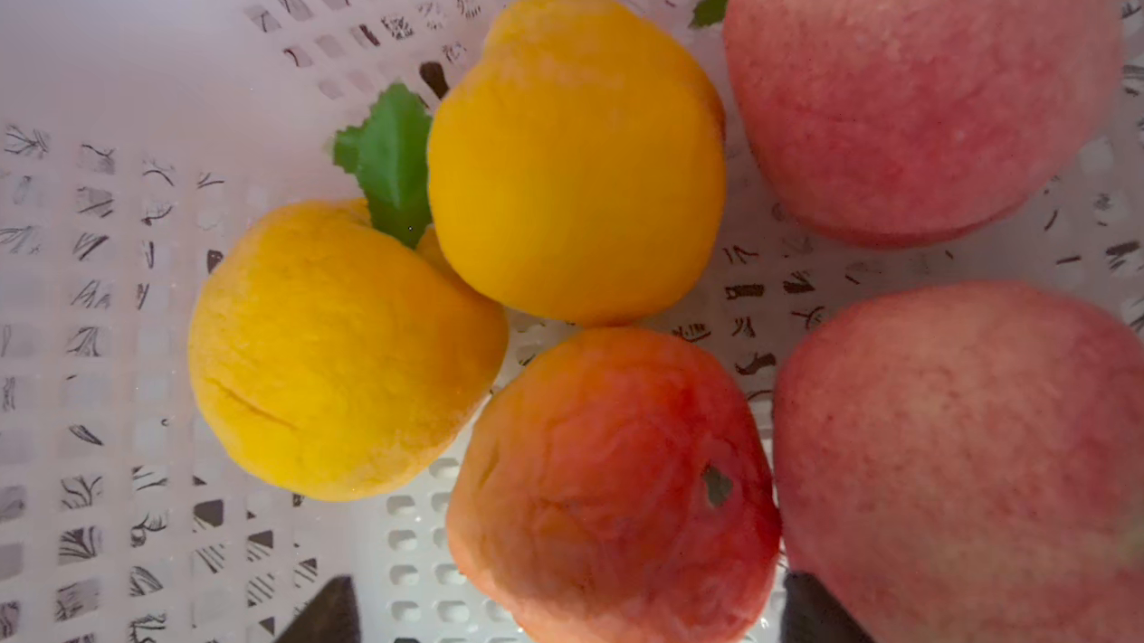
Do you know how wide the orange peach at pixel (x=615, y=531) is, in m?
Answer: 0.063 m
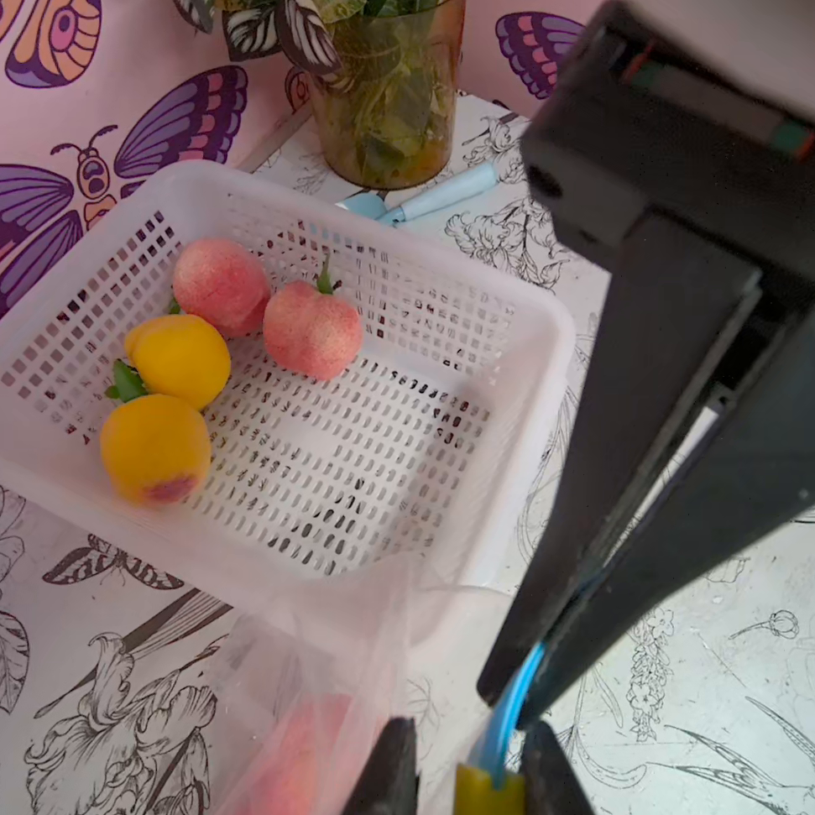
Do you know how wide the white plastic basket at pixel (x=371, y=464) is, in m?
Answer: 0.353 m
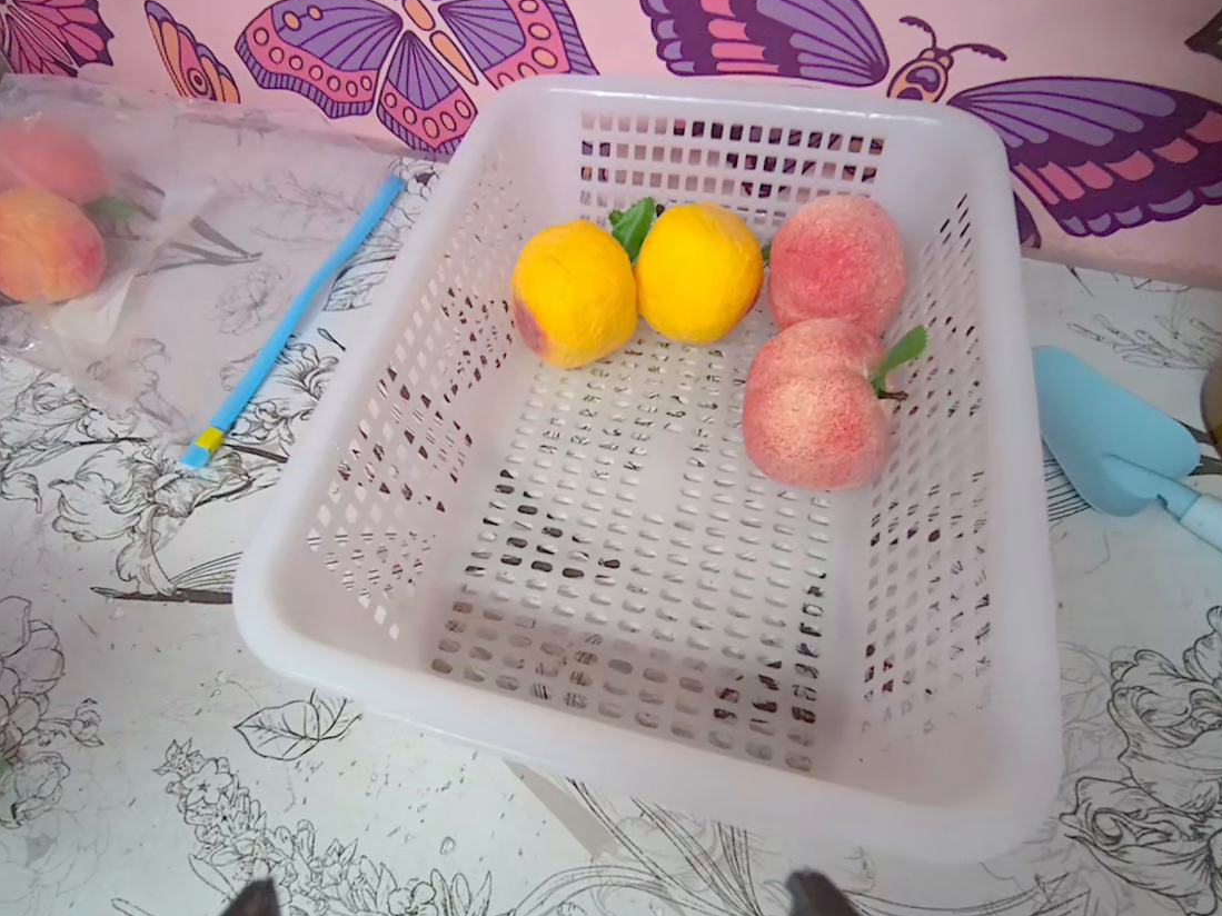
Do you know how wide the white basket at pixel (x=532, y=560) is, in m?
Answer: 0.269 m
